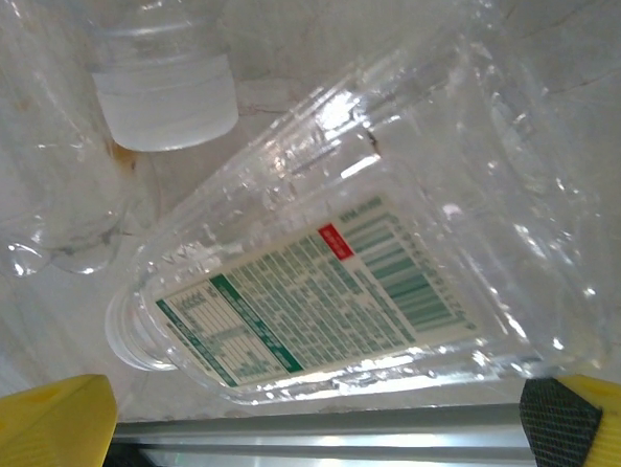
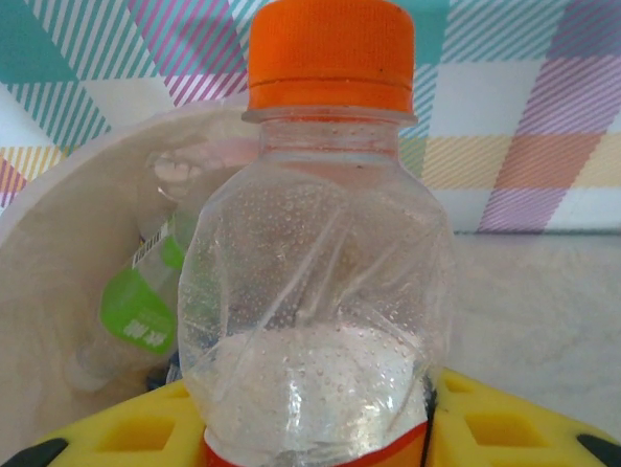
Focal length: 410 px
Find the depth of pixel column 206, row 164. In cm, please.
31.5
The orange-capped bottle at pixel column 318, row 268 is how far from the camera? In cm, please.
8.2
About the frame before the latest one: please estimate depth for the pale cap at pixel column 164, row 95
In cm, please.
8.9
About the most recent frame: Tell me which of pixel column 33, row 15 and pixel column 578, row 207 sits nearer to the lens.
pixel column 33, row 15
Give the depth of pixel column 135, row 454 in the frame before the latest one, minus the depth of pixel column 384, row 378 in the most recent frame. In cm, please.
29.2
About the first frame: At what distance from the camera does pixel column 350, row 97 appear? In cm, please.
10.9
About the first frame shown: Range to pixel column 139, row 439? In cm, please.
34.1
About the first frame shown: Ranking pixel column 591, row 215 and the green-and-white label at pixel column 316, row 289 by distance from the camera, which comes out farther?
pixel column 591, row 215
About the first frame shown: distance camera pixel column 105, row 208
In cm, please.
17.8
